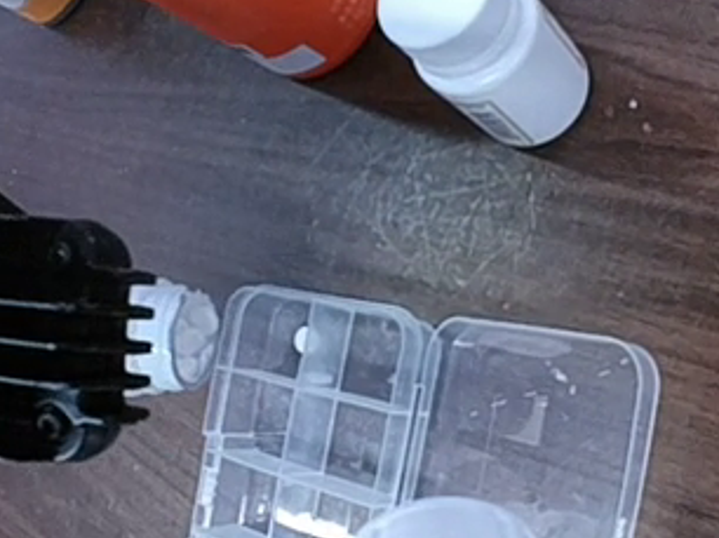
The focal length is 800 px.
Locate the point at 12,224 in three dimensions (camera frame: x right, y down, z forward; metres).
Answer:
(-0.046, -0.005, 0.100)

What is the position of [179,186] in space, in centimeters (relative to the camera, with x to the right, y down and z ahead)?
(-6.7, -3.0, 29.0)

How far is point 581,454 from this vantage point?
0.186 m

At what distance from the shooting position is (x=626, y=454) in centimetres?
18.0

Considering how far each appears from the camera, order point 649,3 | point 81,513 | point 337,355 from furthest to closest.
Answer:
point 81,513 > point 337,355 > point 649,3

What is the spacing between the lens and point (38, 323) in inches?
3.89

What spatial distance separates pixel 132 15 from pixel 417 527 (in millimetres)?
304

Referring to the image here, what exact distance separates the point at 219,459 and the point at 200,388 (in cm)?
3.2

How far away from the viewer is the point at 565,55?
0.613 feet

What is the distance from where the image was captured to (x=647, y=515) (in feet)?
0.572

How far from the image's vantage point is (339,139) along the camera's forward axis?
250mm

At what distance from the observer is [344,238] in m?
0.241

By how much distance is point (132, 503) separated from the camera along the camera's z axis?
0.903 ft

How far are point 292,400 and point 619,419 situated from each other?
100mm

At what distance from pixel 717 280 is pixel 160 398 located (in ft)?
0.622

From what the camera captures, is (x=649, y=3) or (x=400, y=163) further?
(x=400, y=163)

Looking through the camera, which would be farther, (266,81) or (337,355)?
(266,81)

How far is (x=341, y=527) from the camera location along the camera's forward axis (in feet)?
0.721

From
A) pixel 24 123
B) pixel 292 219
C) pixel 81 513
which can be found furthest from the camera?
pixel 24 123

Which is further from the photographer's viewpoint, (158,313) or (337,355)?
(337,355)

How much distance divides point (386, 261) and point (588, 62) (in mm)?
81

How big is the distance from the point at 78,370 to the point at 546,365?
0.415 feet

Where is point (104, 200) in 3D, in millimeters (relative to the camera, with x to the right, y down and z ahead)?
(-105, -27, 317)
